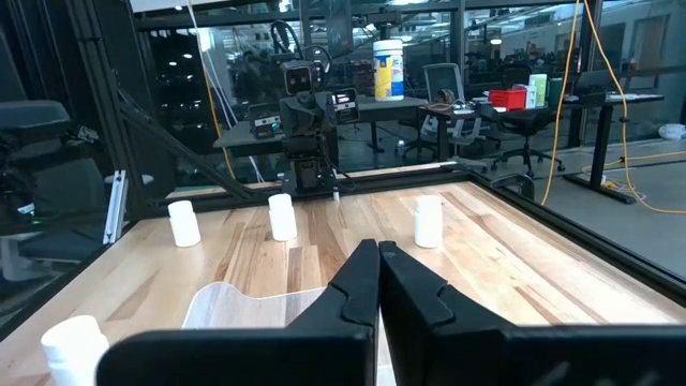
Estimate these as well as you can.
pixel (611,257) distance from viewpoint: 0.44m
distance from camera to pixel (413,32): 3.51m
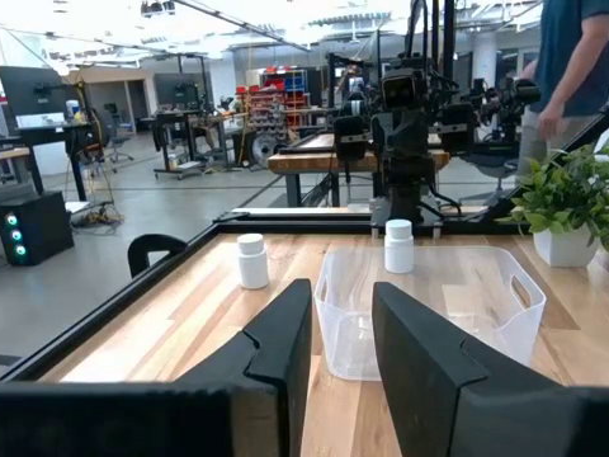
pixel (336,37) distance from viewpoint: 4.58m
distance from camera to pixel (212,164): 4.97m
